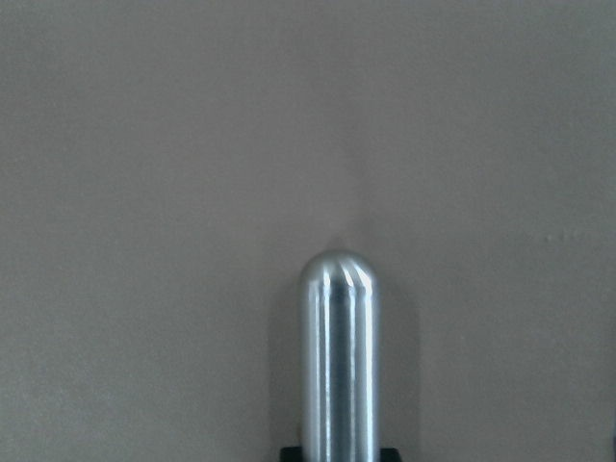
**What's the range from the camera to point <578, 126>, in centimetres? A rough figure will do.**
14

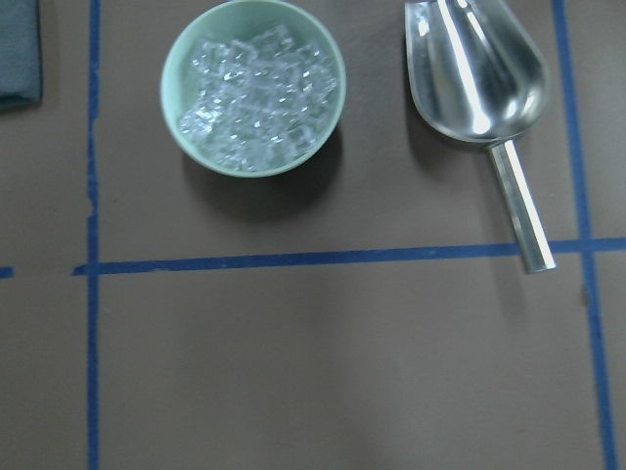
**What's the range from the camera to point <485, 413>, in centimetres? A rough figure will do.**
35

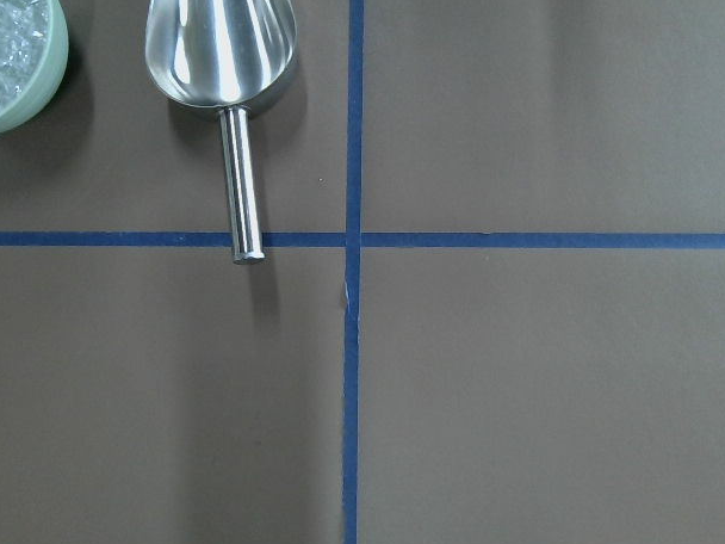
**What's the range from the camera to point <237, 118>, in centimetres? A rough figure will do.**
33

